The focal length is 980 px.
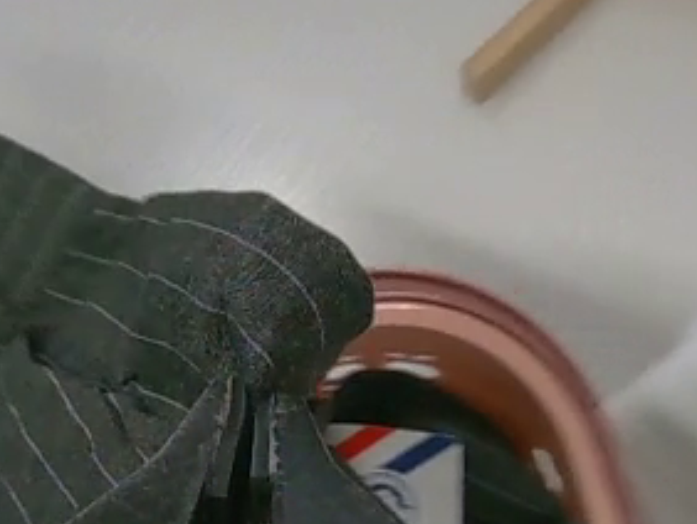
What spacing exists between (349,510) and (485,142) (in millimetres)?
413

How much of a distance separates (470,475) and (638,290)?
19.6 cm

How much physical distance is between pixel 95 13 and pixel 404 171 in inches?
8.02

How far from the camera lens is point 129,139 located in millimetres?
511

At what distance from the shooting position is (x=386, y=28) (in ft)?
1.717

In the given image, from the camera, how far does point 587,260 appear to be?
462mm

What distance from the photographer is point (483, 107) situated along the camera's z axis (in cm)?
50.0

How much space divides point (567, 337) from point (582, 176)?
8.3 cm

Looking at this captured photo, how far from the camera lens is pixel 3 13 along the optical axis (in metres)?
0.553

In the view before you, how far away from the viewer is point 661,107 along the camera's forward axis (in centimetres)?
49.0

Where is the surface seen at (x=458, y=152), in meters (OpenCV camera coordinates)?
(0.054, -0.055, 0.491)

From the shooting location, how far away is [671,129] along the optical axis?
1.589ft

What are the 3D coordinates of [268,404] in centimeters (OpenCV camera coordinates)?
(-1.1, 2.0, 13.4)

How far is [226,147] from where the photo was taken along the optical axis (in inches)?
19.84

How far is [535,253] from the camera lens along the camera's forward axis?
1.530 feet

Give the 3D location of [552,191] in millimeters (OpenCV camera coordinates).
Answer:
(98, -34, 478)
